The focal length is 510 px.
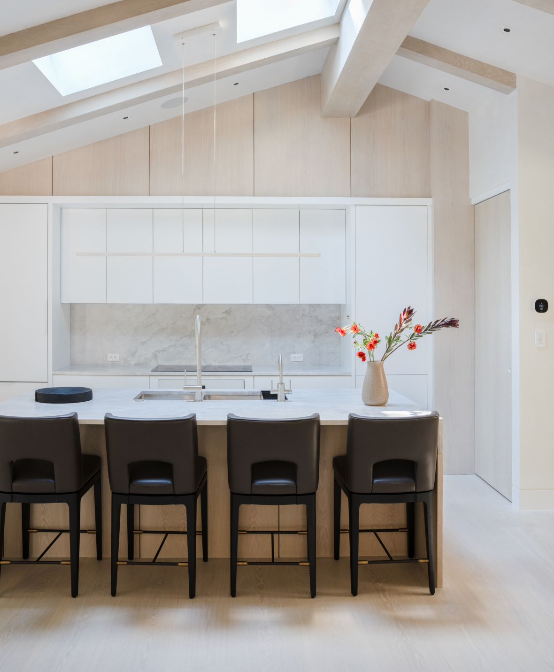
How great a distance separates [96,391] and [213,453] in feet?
3.35

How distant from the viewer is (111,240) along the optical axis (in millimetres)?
4555

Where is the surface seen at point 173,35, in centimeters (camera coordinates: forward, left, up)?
(324, 66, 193)

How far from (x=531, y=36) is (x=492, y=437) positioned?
9.50 ft

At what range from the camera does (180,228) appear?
4582mm

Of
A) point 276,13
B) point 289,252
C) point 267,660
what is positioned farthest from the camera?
point 289,252

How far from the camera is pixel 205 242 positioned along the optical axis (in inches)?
179

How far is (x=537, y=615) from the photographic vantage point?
234 centimetres

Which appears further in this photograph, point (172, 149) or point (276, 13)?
point (172, 149)

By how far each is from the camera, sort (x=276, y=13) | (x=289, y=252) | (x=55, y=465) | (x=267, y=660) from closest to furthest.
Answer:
(x=267, y=660) → (x=55, y=465) → (x=276, y=13) → (x=289, y=252)

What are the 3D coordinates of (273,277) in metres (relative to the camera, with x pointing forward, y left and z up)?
(4.60, 0.03, 0.53)

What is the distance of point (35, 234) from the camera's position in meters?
4.39

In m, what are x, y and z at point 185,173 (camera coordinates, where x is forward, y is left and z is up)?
(4.52, 0.82, 1.45)

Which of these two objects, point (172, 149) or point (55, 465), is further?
point (172, 149)

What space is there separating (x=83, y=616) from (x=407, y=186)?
4.01 metres

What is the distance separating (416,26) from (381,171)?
1.21 m

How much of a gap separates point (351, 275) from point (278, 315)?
0.91 meters

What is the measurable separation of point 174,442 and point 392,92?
12.4ft

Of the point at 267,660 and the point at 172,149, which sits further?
the point at 172,149

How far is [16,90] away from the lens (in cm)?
324

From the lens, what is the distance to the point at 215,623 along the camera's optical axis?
229 centimetres

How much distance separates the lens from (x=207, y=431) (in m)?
2.84

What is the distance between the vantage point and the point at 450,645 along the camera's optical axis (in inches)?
83.7
